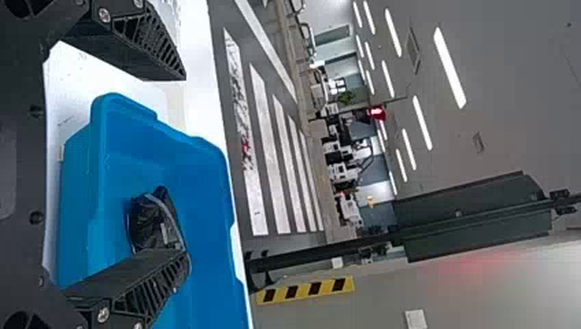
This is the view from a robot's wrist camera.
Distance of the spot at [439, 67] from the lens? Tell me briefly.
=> Maybe 4.77 m.
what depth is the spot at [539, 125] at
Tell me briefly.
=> 2.75 m.
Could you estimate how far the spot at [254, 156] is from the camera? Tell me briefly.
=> 3.20 m.
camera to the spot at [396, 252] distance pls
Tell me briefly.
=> That's 12.15 m.
